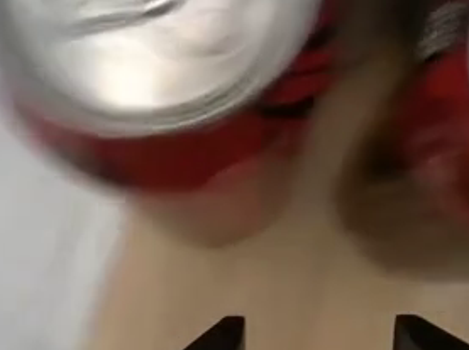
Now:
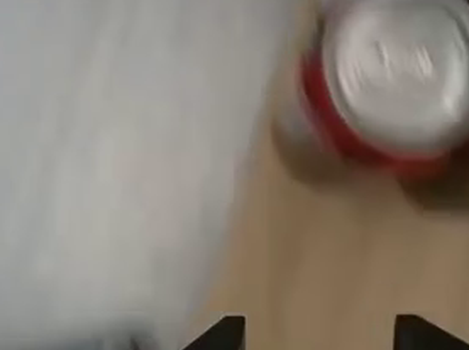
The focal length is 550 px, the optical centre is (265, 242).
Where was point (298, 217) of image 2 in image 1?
[202, 281]
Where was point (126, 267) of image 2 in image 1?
out of view
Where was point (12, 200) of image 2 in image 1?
out of view
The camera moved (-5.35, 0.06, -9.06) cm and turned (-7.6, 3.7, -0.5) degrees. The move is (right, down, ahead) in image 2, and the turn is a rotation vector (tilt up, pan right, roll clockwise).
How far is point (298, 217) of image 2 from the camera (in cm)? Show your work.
In image 1: (202, 281)
Lens distortion: small
Corrected for the turn = (202, 281) rotated by (7.6, -3.7, 0.5) degrees = (166, 207)
Disparity in x = 166 - 298 = -132 px
Pixels from centre = 166 - 265 = -99 px
Depth = (focal length * move right - pixels from centre * move ahead) / disparity = (550 * (-5.35) - (-99) * (-9.06)) / (-132) = (-2942.5 - 896.94) / (-132) = -3839.44 / (-132) = 29.1 cm
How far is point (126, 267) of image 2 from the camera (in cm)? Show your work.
In image 1: out of view, so can't triangulate
Depth by eye: about 33.1 cm
